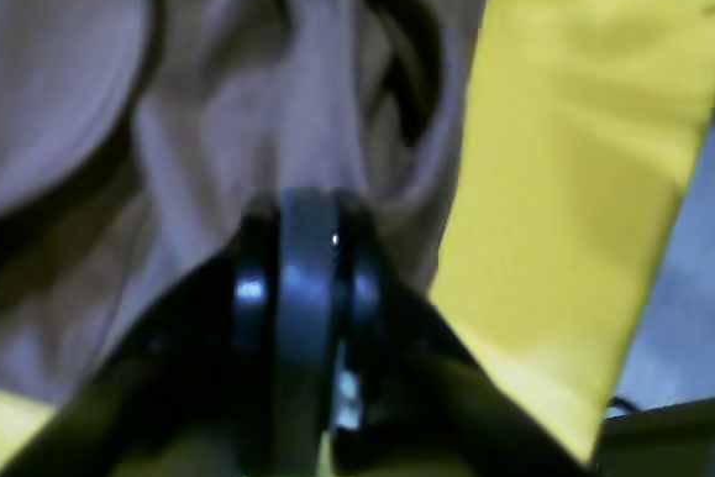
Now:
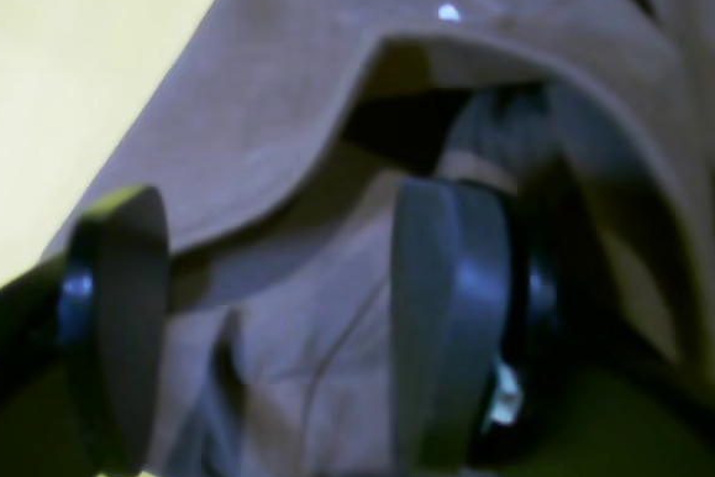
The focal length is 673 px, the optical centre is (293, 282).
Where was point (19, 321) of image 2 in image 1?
on the gripper
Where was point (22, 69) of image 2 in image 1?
out of view
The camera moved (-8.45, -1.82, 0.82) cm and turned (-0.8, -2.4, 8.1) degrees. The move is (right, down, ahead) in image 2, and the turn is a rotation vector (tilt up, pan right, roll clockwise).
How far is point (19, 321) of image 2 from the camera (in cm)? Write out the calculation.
Same point in image 1: it moves with the camera, so can't triangulate
Estimated depth: about 8.2 cm
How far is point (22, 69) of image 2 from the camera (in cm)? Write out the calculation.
Same point in image 1: out of view, so can't triangulate
Estimated depth: about 22.0 cm
